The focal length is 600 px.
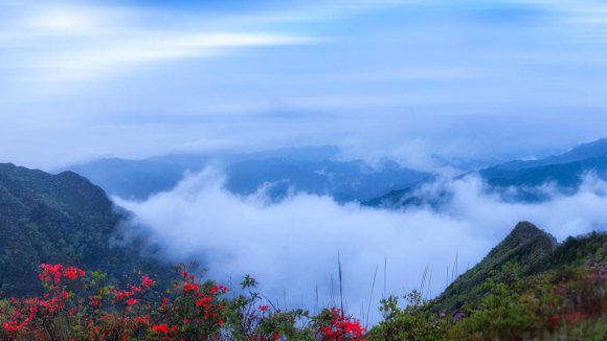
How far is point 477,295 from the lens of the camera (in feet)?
24.0

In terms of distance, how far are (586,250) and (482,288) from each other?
1.29 meters

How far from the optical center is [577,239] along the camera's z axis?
23.7ft

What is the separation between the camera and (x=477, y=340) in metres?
4.94

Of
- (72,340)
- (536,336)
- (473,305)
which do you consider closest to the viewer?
(536,336)

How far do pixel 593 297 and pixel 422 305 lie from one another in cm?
240

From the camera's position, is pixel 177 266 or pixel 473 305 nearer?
pixel 473 305

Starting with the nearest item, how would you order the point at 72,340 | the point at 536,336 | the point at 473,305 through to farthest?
the point at 536,336
the point at 473,305
the point at 72,340

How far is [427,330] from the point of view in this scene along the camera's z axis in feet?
18.6

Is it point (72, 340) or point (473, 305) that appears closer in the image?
point (473, 305)

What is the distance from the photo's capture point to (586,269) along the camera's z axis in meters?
5.50

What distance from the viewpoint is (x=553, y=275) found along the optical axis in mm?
5853

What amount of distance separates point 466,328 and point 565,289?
919mm

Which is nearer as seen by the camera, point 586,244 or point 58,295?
point 586,244

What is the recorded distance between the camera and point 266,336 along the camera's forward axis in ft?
20.7

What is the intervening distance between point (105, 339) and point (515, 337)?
5187 millimetres

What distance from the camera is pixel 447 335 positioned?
17.5 ft

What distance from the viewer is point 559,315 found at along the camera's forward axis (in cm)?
484

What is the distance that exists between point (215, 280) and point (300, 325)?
1.32m

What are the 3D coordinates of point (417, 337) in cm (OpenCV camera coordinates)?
(105, 154, 553)

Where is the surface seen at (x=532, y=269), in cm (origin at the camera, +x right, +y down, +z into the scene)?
(294, 127, 773)

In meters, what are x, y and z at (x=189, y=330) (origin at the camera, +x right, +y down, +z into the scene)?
(-1.31, 1.84, 6.94)

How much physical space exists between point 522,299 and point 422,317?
1.22 m
